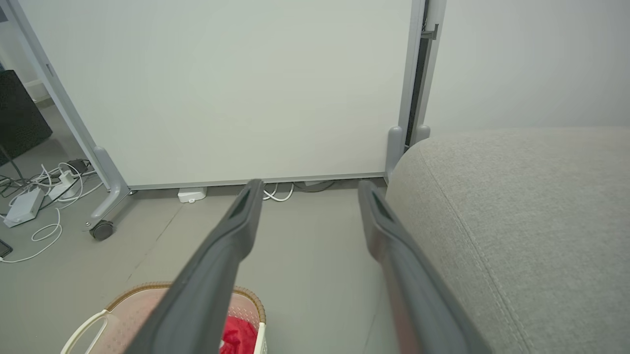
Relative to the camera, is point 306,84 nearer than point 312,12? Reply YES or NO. NO
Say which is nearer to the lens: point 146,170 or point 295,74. point 295,74
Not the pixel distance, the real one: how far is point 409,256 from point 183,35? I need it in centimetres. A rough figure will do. 71
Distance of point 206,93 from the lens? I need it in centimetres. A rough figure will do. 66
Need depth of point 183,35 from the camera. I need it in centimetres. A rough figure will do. 58
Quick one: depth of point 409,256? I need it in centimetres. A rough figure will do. 7
